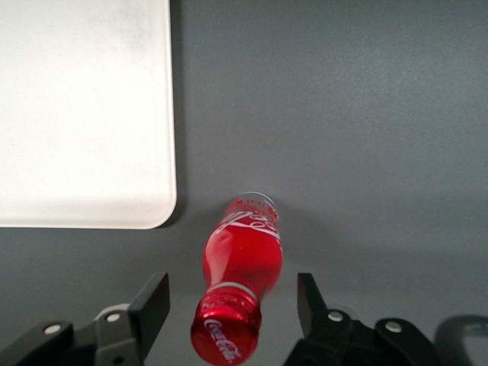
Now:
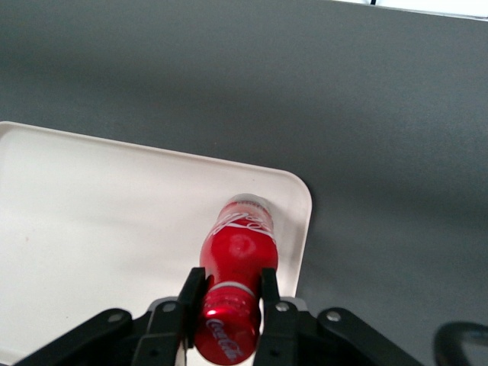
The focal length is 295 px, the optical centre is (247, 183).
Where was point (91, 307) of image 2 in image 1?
out of view
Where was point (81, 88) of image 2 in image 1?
out of view
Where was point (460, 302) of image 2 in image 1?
[348, 53]
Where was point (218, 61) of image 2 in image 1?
out of view
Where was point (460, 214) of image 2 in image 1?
out of view
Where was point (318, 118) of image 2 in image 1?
out of view
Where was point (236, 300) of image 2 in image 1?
moved
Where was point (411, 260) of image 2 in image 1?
[290, 18]
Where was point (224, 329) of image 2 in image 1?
moved
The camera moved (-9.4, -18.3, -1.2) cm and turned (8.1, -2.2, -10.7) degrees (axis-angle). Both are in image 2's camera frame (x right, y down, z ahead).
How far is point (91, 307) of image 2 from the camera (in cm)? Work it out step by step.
Same point in image 1: out of view, so can't triangulate
Depth ≈ 33.0 cm
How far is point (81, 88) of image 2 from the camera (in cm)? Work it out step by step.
Same point in image 1: out of view, so can't triangulate
Depth ≈ 33.7 cm
